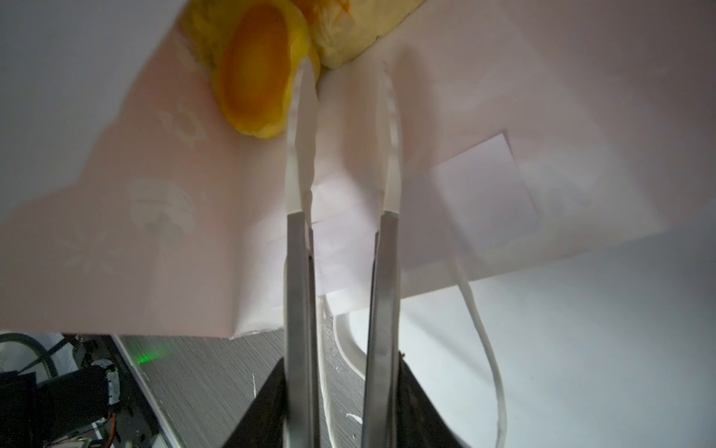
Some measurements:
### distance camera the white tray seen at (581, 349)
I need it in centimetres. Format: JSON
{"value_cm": 14.9}

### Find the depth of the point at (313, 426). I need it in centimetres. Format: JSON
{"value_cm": 6.2}

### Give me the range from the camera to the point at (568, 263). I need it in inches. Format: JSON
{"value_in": 6.0}

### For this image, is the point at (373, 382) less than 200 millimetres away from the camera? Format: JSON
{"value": true}

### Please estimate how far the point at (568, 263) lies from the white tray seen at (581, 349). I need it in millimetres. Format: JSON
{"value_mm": 47}

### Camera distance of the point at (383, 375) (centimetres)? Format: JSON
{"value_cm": 7.5}

